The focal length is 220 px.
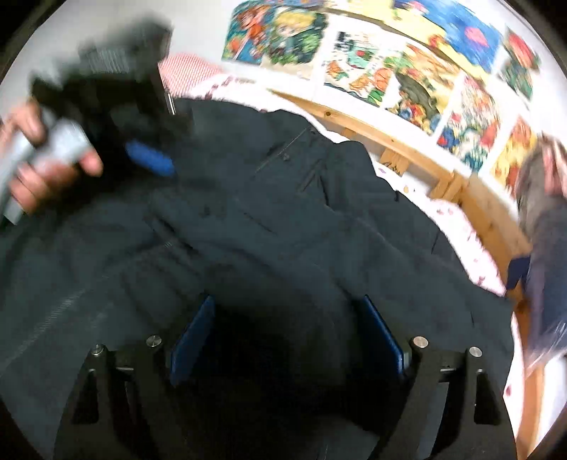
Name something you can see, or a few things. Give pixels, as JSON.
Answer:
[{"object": "jacket", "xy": [284, 212]}]

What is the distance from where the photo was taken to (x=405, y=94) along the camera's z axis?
602 mm

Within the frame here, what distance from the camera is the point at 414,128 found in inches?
26.32

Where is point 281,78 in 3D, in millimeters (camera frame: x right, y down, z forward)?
(-14, -661, 727)

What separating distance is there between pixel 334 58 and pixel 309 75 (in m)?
0.127

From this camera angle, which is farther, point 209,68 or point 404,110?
point 404,110

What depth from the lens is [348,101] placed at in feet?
2.316

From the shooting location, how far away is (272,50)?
25.80 inches

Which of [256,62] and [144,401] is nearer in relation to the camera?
[144,401]

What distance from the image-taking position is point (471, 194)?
587mm

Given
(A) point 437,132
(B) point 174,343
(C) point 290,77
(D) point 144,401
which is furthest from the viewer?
(C) point 290,77

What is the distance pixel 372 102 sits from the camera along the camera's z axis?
0.672 metres

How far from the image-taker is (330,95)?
0.714 meters

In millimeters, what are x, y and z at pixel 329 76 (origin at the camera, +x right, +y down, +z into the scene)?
(171, -630, 665)

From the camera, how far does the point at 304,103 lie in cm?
74.6

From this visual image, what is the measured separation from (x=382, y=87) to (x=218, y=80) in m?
0.626

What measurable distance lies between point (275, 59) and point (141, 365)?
1.002 metres

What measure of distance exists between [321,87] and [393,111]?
29.4cm
